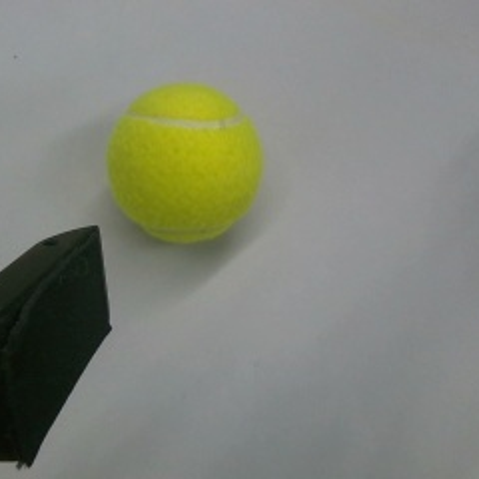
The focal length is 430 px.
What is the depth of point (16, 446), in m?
0.065
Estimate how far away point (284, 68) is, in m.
0.278
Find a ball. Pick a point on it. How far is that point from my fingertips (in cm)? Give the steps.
Where the fingertips would meet: at (292, 268), depth: about 11.4 cm
Ball: at (184, 162), depth: about 15.8 cm
Forward = object depth - fingertip depth = 15.8 - 11.4 = 4.4 cm
Right of the fingertips: about -3.6 cm
Down from the fingertips: about -3.6 cm
Straight-line distance = sqrt(forward^2 + right^2 + down^2) = sqrt(4.4^2 + (-3.6)^2 + (-3.6)^2) = 6.7 cm
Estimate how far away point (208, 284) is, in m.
0.205
